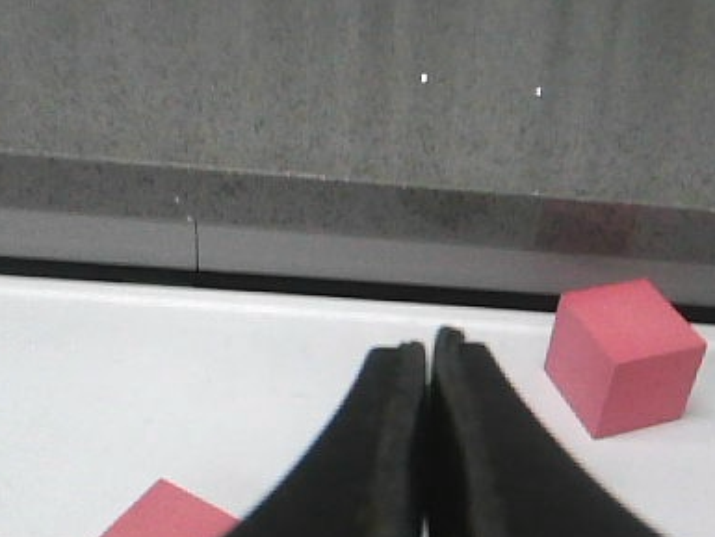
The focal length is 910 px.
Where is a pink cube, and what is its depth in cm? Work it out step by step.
Position in the image: (624, 355)
Edge pixels: (549, 372), (703, 338)
Size in pixels = sqrt((703 - 549)^2 + (372 - 338)^2) = 158 px
True size ≈ 9.3 cm
Distance = focal length * true size / size in pixels = 910 * 9.3 / 158 = 53.6 cm
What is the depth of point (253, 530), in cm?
7.4
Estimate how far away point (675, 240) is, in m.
0.571
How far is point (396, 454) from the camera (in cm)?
9.2
